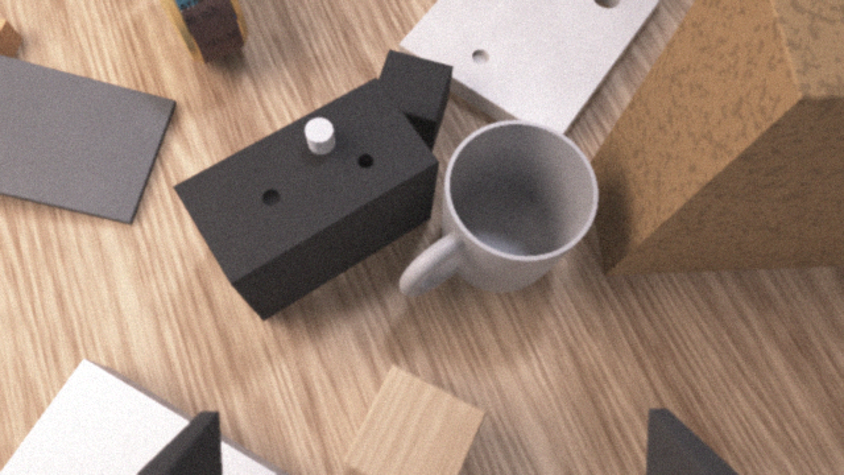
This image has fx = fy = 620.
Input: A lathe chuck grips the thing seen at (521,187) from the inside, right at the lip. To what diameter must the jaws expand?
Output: about 0.067 m
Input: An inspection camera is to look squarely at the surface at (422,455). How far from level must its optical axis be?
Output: about 90°
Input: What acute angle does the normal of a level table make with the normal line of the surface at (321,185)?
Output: about 0°
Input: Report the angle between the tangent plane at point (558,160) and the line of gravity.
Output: about 2°
